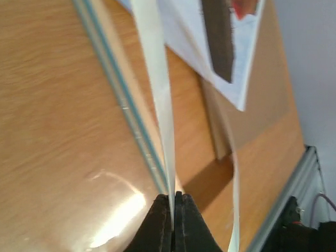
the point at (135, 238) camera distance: 0.064 m
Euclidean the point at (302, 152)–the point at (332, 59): 0.245 m
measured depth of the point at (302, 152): 0.654 m
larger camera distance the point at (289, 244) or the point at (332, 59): the point at (332, 59)
